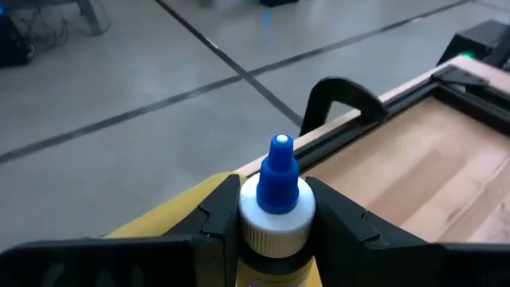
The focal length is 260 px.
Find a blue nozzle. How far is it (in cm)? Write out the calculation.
Location: (276, 186)
Edges: (277, 135), (277, 213)
Apparent size = 213 - 135 = 78 px
Physical size ~ 2.5 cm
Depth = focal length * physical size / apparent size = 260 * 2.5 / 78 = 8.3 cm
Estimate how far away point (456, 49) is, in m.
1.53
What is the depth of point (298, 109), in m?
1.57
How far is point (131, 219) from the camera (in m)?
1.10
